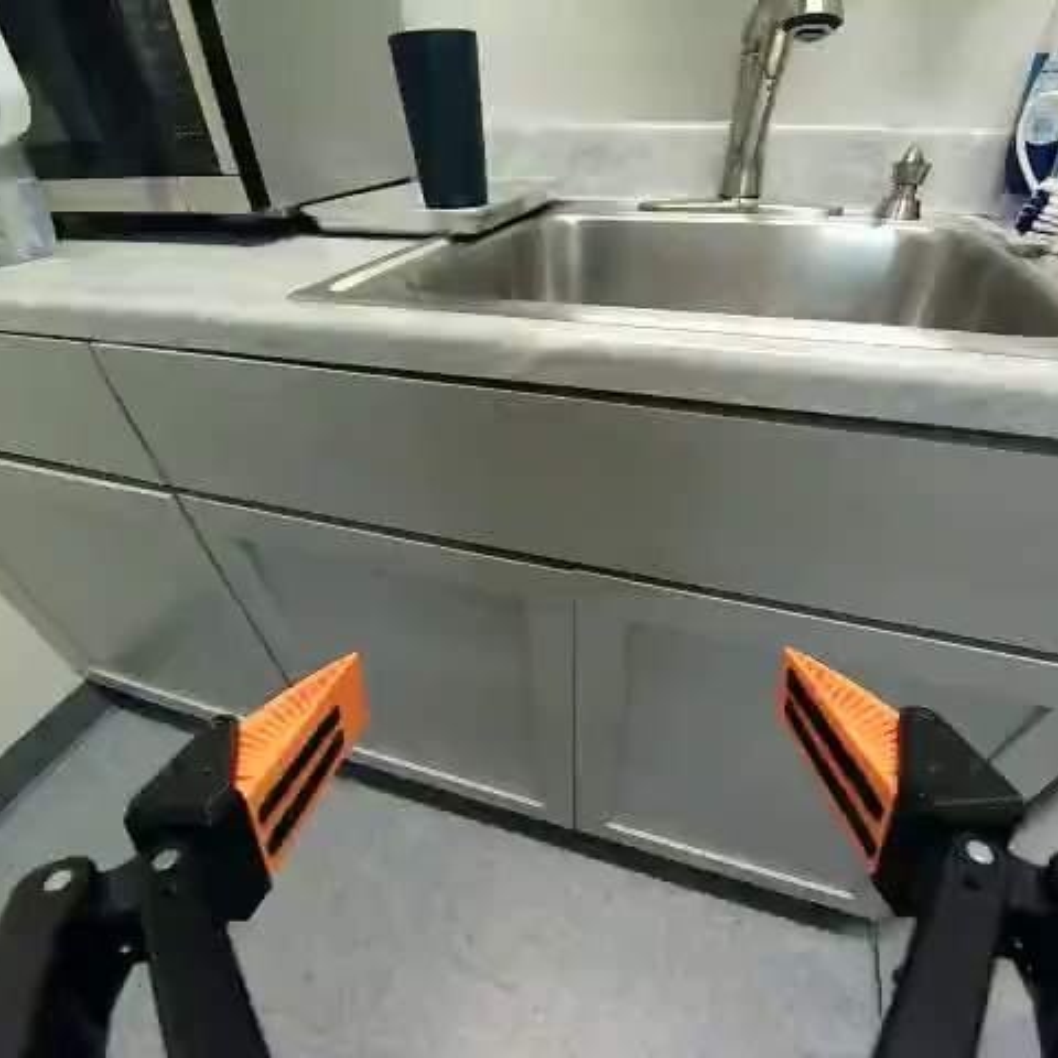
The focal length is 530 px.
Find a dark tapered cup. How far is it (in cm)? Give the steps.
Position in the image: (441, 122)
Opposite edges: (405, 122), (480, 116)
Apparent size = sqrt((480 - 405)^2 + (122 - 116)^2) = 75 px
Physical size: about 7.7 cm
Distance = focal length * physical size / apparent size = 530 * 7.7 / 75 = 54.4 cm
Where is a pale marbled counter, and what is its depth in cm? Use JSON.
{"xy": [239, 289], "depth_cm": 43.9}
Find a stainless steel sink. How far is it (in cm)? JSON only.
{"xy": [726, 276], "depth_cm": 70.0}
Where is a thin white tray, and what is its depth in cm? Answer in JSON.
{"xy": [358, 214], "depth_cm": 60.1}
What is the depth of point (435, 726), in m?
0.77
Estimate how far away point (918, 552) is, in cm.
36.5
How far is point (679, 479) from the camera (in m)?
0.38
